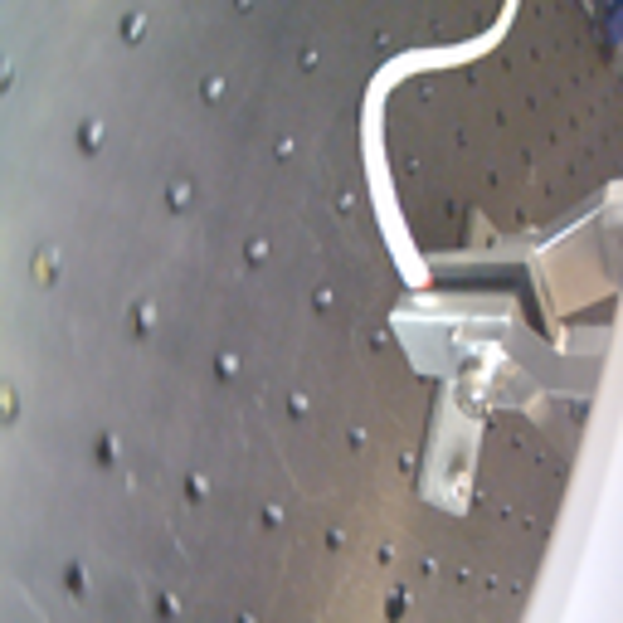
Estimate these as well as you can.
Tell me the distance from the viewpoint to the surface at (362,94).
It's 16.2 cm away.
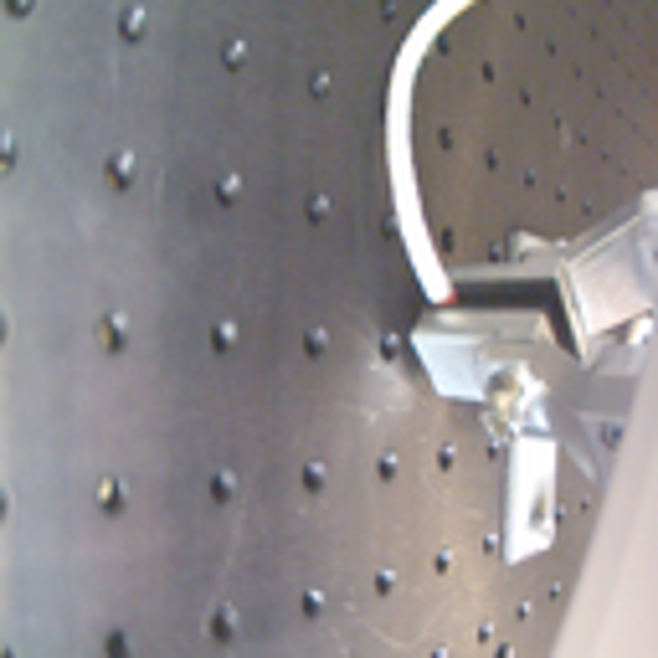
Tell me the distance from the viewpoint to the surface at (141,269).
It's 10.4 cm away.
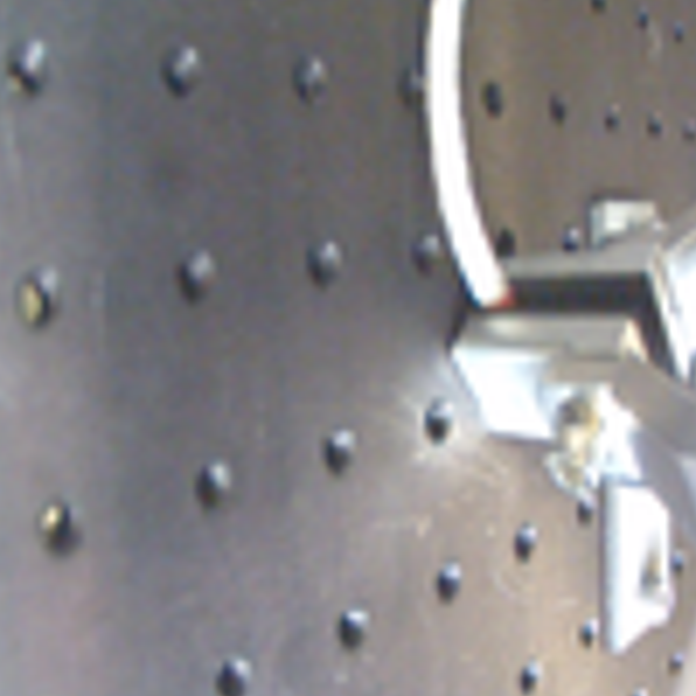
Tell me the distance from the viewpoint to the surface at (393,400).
It's 13.4 cm away.
